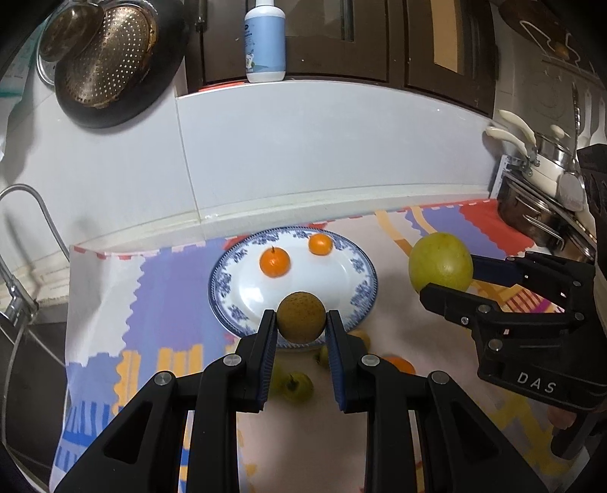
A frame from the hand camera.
**I'd like the distance from the camera to pixel (316,412).**
7.1 inches

**Measured from the camera, is pixel (252,127) farther than pixel (394,209)? True or false?**
false

**From the camera, how far is pixel (123,343)?**
8.8 inches

**Distance of pixel (252,127) relative to pixel (123,343)?**
13.8 inches

**Can you tell how far pixel (299,254) is from the camera?**
13.7 inches

**What's the distance between pixel (394,209) and pixel (422,153)?**
5.3 inches

